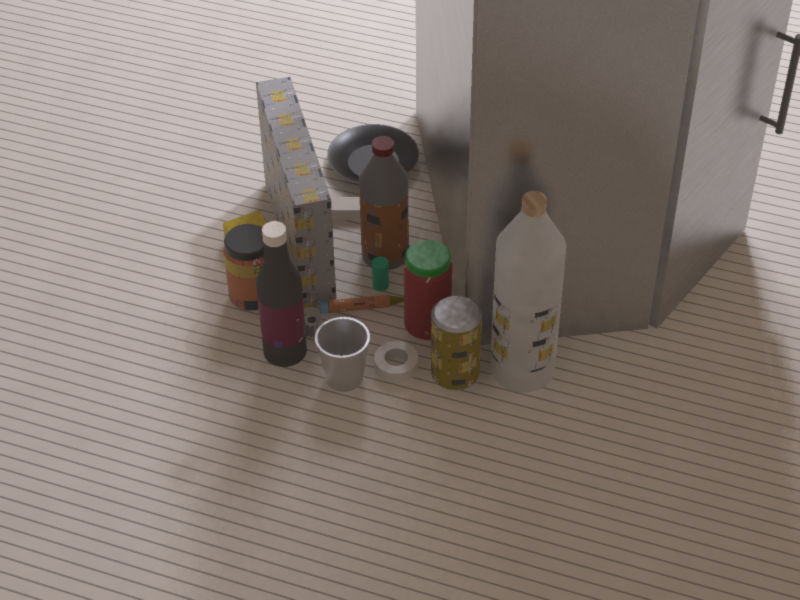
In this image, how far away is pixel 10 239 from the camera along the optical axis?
2.314 m

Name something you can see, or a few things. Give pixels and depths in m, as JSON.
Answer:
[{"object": "can", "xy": [456, 342], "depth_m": 2.030}, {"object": "jar", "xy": [425, 284], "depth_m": 2.081}]

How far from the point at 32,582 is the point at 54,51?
3.482 feet

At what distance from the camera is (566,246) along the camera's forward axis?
6.699 feet

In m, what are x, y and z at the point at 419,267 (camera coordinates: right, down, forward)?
(0.026, -0.043, 2.070)

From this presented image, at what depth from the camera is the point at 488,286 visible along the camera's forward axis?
207.8 cm

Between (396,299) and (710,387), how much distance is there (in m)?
0.449

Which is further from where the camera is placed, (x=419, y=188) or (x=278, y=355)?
(x=419, y=188)

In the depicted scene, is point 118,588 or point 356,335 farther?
point 356,335

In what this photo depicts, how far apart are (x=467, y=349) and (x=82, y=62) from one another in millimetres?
953

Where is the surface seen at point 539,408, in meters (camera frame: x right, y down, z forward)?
(0.185, 0.144, 2.081)

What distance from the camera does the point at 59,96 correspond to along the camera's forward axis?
8.349 ft

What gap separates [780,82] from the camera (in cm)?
255.4

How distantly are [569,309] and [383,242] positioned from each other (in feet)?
0.939

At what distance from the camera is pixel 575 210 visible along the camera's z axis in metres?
1.997

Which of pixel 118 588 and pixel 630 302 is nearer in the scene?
pixel 118 588

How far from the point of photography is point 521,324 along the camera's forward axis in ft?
6.579

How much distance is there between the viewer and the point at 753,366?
2129 millimetres
